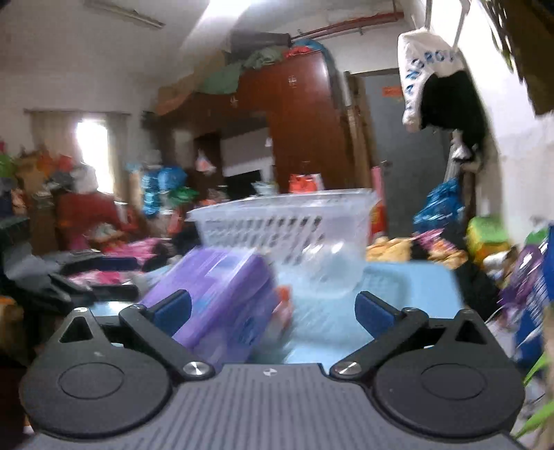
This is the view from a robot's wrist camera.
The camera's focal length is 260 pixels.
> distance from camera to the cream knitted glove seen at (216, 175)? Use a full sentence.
I can't tell, because I don't see any cream knitted glove.
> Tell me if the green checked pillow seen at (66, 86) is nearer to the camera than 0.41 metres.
I can't find the green checked pillow in this picture.
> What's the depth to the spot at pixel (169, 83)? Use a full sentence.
The spot at pixel (169, 83) appears at a camera distance of 3.43 metres.
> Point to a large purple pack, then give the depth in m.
(222, 294), 0.21 metres
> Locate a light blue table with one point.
(408, 287)
